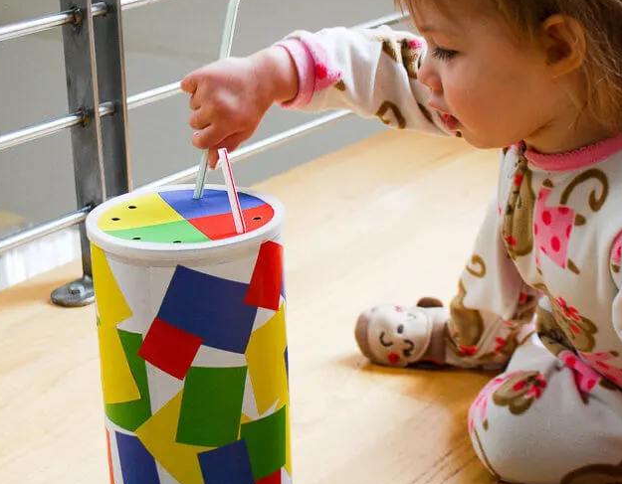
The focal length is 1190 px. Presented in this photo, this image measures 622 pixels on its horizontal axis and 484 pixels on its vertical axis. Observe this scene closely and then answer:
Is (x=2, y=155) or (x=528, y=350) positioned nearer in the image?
(x=528, y=350)

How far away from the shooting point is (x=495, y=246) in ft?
3.78

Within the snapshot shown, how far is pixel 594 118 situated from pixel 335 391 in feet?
1.44

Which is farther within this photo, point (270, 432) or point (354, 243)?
point (354, 243)

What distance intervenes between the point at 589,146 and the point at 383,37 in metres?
0.25

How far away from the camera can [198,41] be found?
2.83 metres

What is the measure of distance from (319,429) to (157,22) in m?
1.88

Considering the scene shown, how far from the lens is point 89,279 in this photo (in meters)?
1.49

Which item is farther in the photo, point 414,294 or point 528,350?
point 414,294

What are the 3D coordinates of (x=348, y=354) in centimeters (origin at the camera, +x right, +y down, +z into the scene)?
(4, 12, 132)

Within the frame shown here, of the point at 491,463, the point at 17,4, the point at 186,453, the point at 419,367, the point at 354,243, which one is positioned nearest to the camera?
the point at 186,453

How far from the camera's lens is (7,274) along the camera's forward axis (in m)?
3.71

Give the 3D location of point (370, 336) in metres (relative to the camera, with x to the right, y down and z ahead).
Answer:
(0.06, 0.10, 1.28)

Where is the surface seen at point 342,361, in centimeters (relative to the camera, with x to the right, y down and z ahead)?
(3, 13, 130)

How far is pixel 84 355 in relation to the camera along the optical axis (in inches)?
52.1

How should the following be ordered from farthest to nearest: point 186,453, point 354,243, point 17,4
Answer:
point 17,4 → point 354,243 → point 186,453

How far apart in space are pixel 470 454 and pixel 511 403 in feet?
0.29

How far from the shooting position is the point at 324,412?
120 centimetres

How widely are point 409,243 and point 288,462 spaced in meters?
0.71

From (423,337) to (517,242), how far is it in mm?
239

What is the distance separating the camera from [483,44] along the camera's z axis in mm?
895

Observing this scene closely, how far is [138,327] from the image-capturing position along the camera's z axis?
857 millimetres

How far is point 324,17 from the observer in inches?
104
